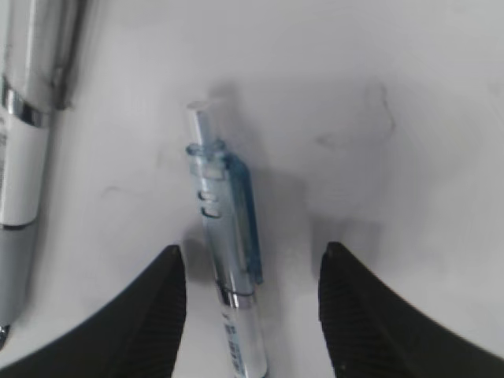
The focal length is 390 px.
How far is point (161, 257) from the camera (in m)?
0.11
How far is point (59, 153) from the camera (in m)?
0.11
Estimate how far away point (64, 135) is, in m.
0.11
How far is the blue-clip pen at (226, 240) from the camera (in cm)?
11.7
